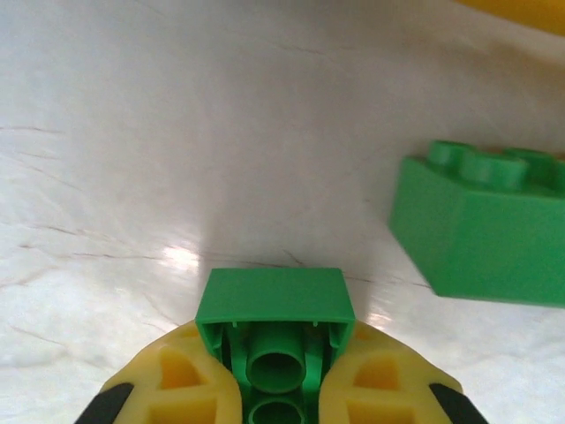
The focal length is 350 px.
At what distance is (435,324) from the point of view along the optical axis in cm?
9.7

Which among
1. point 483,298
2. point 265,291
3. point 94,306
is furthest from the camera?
point 94,306

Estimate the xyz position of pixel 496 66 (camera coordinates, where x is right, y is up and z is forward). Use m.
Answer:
(0.048, 0.032, 0.074)

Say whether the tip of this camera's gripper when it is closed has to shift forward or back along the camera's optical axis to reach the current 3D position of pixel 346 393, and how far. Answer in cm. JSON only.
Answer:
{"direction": "back", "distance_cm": 3.5}

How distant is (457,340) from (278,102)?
82 mm

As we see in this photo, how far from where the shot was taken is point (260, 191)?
0.086m

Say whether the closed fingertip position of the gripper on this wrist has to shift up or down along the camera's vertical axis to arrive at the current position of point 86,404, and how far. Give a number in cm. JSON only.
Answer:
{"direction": "down", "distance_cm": 2.7}

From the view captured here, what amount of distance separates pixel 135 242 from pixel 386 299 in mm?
69

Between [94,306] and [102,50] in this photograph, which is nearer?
[102,50]

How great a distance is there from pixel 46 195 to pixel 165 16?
54 millimetres

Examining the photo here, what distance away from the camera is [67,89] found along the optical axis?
0.080 m

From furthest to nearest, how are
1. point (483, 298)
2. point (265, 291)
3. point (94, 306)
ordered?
point (94, 306) → point (265, 291) → point (483, 298)

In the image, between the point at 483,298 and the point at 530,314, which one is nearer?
the point at 483,298

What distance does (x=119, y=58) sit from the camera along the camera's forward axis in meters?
0.077

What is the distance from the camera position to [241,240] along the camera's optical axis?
0.297 feet

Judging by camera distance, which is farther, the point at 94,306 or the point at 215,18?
the point at 94,306

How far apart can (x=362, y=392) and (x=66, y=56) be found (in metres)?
0.092

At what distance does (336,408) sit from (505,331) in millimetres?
68

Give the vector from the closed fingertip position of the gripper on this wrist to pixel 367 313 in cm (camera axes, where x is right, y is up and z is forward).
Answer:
(2.4, 0.7, 0.4)

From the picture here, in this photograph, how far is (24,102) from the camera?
0.265 ft

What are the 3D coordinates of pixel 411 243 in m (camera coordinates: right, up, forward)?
(0.028, -0.006, 0.071)

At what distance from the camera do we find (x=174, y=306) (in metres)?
0.098

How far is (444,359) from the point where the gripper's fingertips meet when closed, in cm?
4.9

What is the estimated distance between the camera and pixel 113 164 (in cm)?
8.5

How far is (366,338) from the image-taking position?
0.077m

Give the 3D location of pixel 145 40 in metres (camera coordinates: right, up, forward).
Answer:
(-0.029, 0.038, 0.075)
